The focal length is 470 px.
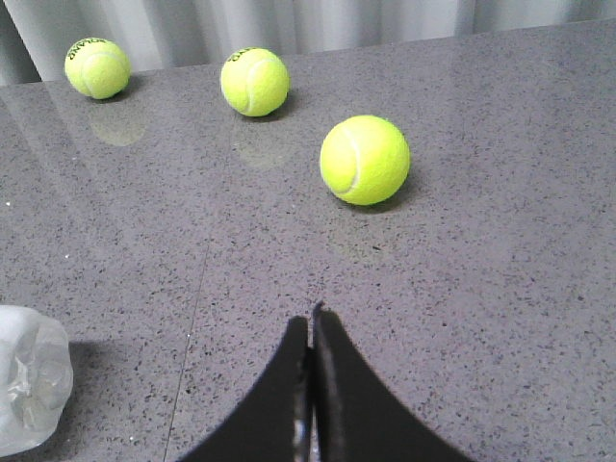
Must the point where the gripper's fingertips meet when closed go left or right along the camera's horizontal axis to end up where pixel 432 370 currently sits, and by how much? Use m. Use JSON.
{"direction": "right", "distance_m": 0.065}

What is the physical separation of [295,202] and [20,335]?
0.211 m

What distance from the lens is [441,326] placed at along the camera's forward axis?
27.8 cm

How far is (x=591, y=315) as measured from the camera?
0.898ft

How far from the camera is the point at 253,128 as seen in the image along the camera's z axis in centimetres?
48.5

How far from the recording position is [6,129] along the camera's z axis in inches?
21.21

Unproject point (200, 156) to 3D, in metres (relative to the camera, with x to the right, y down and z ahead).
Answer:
(-0.106, -0.062, 0.453)

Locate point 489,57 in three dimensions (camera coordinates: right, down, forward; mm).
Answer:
(209, -193, 559)

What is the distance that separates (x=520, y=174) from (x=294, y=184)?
0.184m

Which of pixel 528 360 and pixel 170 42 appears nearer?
pixel 528 360

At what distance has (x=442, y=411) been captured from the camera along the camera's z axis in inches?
9.43

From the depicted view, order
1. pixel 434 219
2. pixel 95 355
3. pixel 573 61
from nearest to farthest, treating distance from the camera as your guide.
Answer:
pixel 95 355, pixel 434 219, pixel 573 61

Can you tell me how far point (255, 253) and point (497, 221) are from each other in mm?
176

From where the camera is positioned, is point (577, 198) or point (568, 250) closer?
point (568, 250)

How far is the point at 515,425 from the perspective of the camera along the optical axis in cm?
23.0

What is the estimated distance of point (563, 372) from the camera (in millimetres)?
249

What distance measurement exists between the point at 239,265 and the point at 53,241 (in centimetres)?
15.9

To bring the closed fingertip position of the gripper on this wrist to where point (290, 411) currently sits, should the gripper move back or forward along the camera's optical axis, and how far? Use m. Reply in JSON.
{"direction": "back", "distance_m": 0.043}

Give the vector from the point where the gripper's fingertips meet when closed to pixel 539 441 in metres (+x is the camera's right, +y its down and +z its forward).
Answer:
(0.107, 0.072, 0.106)

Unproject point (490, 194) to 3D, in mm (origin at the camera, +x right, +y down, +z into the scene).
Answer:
(138, -20, 365)

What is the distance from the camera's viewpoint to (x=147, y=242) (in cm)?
36.3

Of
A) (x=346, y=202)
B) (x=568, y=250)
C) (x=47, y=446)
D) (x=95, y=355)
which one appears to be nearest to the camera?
(x=47, y=446)

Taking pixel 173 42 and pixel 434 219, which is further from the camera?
pixel 173 42

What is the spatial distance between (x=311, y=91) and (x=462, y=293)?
0.323m

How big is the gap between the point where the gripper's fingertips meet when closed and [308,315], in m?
0.178

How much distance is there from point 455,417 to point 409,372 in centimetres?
3.2

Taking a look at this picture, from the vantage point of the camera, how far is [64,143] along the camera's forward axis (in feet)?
1.637
